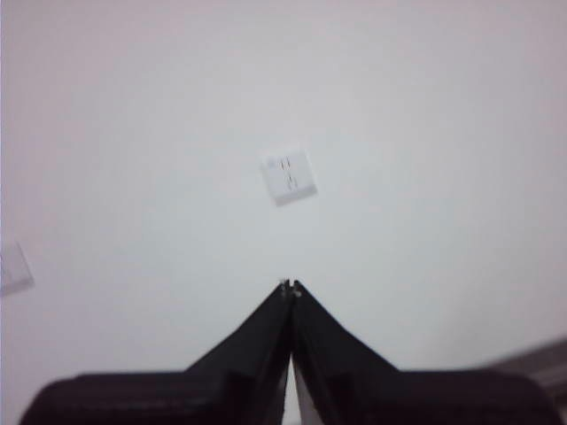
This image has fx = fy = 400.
**Question:** What's the distance from my viewpoint to the socket?
**Answer:** Looking through the camera, the socket is about 29.1 inches away.

**Question:** how wide would u say the socket is
**Answer:** The socket is approximately 3.4 inches in width.

